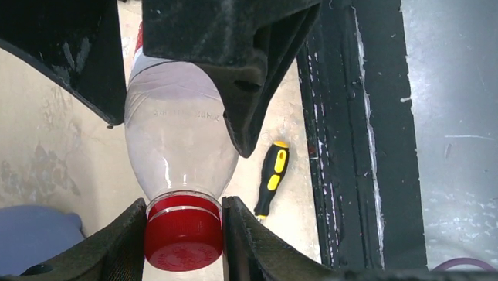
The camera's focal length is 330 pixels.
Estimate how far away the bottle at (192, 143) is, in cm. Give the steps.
Physical size: about 4.7 cm
Opposite edges: (129, 154), (229, 137)
Size in the image = sqrt((229 - 129)^2 + (154 - 137)^2) = 101 px
Distance from the camera = focal length * physical size / size in the image = 330 * 4.7 / 101 = 15.4 cm
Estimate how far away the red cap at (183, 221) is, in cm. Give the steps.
Physical size: about 2.9 cm
Opposite edges: (183, 194), (183, 271)
Size in the image = 271 - 194 = 77 px
Distance from the camera = focal length * physical size / size in the image = 330 * 2.9 / 77 = 12.4 cm
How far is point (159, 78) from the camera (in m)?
0.16
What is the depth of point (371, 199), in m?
0.41
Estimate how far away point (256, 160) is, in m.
0.46
